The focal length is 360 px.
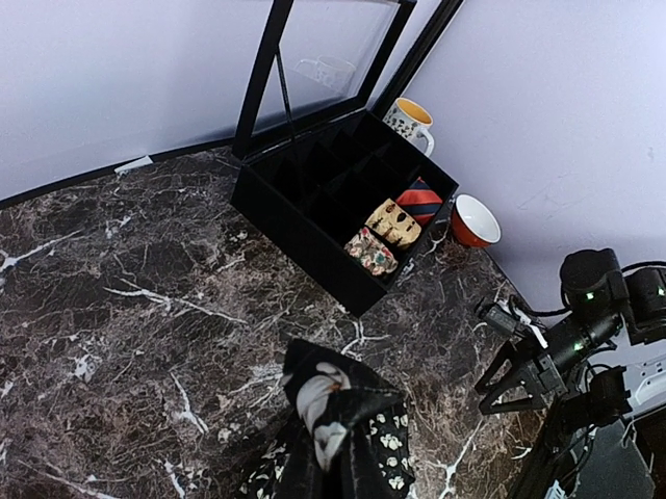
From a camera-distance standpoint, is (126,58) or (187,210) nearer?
(126,58)

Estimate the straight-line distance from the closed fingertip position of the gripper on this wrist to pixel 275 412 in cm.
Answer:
29.4

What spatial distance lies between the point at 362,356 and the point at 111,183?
1.349 feet

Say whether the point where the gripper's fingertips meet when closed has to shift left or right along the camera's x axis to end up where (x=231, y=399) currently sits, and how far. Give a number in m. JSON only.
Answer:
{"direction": "left", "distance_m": 0.099}

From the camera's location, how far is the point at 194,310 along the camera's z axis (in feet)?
1.260

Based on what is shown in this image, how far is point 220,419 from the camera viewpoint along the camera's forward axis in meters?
0.327

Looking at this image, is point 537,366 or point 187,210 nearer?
point 537,366

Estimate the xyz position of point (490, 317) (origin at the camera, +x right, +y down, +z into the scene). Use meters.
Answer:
(0.189, 0.075, 0.370)

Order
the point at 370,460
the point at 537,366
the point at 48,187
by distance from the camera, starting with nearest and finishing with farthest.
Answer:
the point at 370,460 → the point at 537,366 → the point at 48,187

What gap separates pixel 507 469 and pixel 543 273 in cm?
44.7

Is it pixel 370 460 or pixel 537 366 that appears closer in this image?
pixel 370 460

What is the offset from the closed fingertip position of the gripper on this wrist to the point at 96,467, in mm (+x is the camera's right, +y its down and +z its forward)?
(-216, 149, 152)

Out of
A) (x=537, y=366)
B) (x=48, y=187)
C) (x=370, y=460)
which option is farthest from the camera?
(x=48, y=187)

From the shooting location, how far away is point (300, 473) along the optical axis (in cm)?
6.6

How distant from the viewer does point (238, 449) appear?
31.6 centimetres

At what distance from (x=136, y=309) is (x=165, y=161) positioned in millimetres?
242

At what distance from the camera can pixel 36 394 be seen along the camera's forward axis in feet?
0.831

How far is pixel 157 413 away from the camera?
11.95 inches

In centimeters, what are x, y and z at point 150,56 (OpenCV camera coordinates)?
(-21.4, -24.0, 36.0)

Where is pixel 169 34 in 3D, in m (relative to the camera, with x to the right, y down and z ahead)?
(-0.189, -0.264, 0.352)

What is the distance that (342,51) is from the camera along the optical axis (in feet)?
1.697

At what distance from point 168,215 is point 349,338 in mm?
286

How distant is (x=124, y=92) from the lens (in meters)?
0.374

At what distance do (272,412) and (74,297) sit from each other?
0.830 ft

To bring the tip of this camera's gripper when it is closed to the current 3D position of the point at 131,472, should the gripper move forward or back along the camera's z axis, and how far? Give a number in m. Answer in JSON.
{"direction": "forward", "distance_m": 0.165}

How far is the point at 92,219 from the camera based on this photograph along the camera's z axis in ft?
1.269

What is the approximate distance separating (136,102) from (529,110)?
70.5 centimetres
